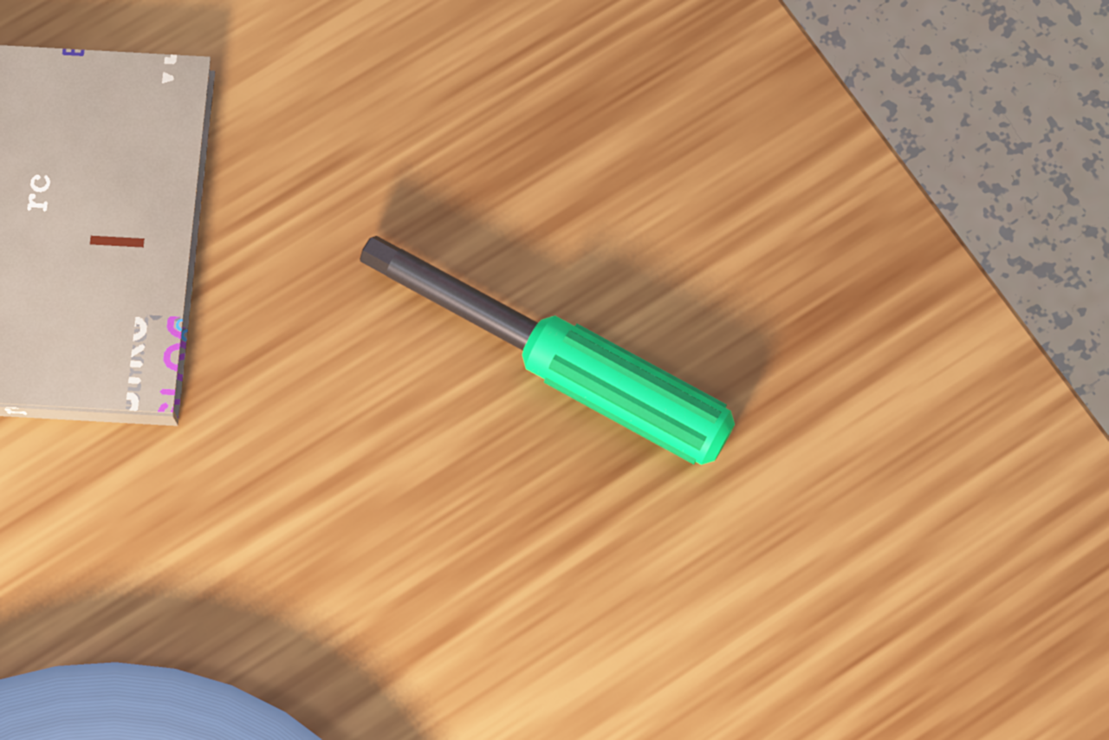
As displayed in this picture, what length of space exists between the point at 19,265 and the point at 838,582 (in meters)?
0.272

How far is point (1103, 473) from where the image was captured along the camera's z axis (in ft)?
2.318

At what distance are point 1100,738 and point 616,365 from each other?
0.602ft

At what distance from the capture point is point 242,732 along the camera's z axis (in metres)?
0.665

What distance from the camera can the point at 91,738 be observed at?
26.28 inches

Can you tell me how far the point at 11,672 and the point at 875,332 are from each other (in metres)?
0.286

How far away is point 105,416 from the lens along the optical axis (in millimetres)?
701

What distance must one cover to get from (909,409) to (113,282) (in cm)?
25.1

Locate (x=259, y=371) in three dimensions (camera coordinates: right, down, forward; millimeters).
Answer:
(-92, 0, 713)

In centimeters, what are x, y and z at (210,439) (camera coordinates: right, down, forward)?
(-10.6, 2.2, 70.6)

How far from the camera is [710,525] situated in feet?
2.298

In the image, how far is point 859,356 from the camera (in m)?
0.716

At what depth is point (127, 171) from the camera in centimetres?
71.8

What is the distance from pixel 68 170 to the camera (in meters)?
0.718

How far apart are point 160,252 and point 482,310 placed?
0.336 feet

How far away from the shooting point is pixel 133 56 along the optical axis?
72.9 cm

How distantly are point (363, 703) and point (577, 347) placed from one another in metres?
0.125

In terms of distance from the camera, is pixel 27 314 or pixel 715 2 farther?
pixel 715 2

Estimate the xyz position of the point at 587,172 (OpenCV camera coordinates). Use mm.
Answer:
(11, -63, 733)
